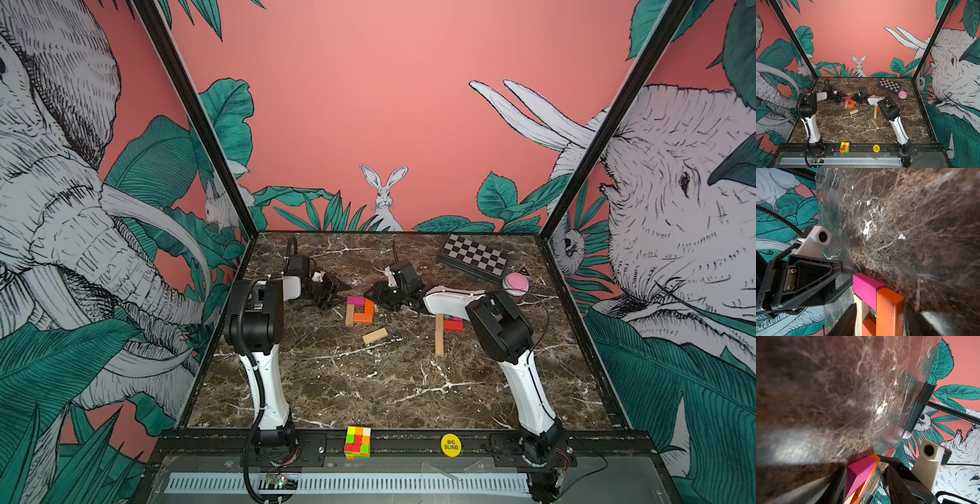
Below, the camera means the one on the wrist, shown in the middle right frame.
(1) Where do I need to move, side to side and up and down, to be pointing at the tan block at (x=860, y=310) (centimeters)?
Solution: Left: 2.9cm; down: 4.7cm.
(2) How deep is the magenta block at (x=866, y=288) relative to the fingertips, in the gripper's pointing direction (centimeters)?
Solution: 3.0cm.
(3) distance left right from fingers to the magenta block at (x=866, y=288) (centimeters)?
Solution: Left: 1.7cm.
(4) Estimate the distance between the fingertips and the orange block at (x=889, y=307). Use centimeters.
Solution: 1.0cm.
(5) What forward advance puts the fingertips level with the tan block at (x=860, y=310) (centimeters)?
Solution: 3.0cm.
